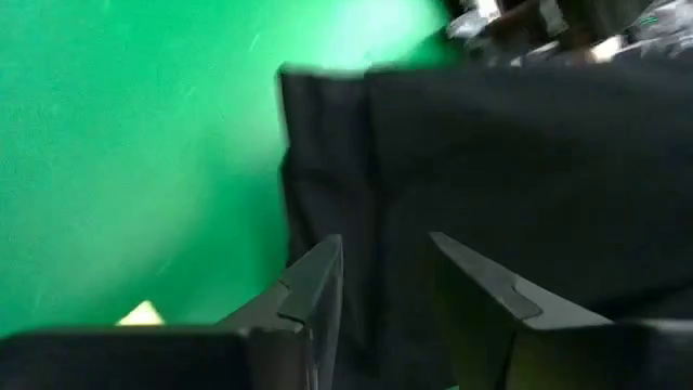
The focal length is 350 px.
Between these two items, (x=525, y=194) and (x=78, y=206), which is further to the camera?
(x=525, y=194)

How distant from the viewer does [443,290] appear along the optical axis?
0.089 metres

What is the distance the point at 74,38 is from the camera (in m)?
0.150

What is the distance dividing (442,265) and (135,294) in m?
0.126

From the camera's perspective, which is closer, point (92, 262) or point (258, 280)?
point (92, 262)

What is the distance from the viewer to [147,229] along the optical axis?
0.495ft

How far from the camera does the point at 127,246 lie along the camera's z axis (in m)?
0.144

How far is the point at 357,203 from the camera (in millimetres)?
209

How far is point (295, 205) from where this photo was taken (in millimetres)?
193

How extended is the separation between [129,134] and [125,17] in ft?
0.196

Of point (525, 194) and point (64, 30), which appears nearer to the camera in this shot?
point (64, 30)

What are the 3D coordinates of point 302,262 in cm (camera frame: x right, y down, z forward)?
(-1.0, 1.5, 8.2)

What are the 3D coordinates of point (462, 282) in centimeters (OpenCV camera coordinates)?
(2.6, 1.9, 7.8)

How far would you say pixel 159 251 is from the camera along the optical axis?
0.152 m

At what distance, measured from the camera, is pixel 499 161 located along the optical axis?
0.700 ft

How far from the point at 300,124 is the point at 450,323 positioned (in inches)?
5.77

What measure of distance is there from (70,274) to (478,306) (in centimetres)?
14.3

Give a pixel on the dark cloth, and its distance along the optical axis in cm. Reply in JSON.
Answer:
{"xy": [520, 163], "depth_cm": 21.2}
